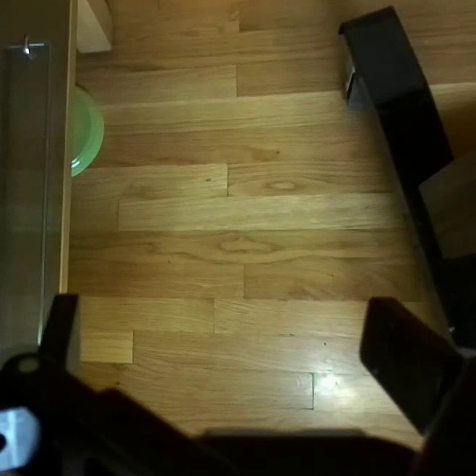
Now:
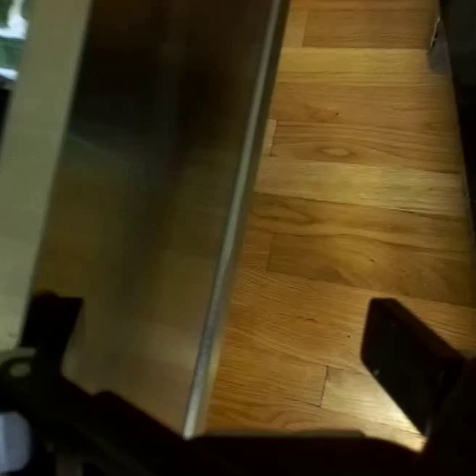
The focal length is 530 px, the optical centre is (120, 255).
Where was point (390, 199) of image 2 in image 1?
[336, 221]
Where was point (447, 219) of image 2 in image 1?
[383, 231]
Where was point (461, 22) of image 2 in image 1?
[375, 75]
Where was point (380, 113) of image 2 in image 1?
[313, 148]
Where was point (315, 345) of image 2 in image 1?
[298, 357]
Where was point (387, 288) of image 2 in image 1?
[348, 297]
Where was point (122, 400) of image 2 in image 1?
on the gripper
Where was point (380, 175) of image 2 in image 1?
[324, 201]
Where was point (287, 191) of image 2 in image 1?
[247, 225]
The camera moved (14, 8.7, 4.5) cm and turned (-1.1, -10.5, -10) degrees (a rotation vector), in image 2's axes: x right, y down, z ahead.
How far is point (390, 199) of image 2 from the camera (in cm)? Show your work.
Same point in image 1: (336, 221)
Lens distortion: small
Corrected for the turn = (336, 221) rotated by (1.1, 10.5, 10) degrees = (464, 258)
Shift in x = 464 - 390 = 74 px
Pixels from centre = 464 - 120 = 344 px
Depth = (focal length · move right - pixels from centre · move ahead) / shift = (530 · 14 - 344 · 4.5) / 74 = (7420 - 1548) / 74 = 5872 / 74 = 79.4 cm
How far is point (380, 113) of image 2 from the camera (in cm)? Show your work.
Same point in image 1: (313, 148)
Lens distortion: small
Corrected for the turn = (313, 148) rotated by (1.1, 10.5, 10) degrees = (452, 174)
Shift in x = 452 - 380 = 72 px
Pixels from centre = 452 - 120 = 332 px
Depth = (focal length · move right - pixels from centre · move ahead) / shift = (530 · 14 - 332 · 4.5) / 72 = (7420 - 1494) / 72 = 5926 / 72 = 82.3 cm
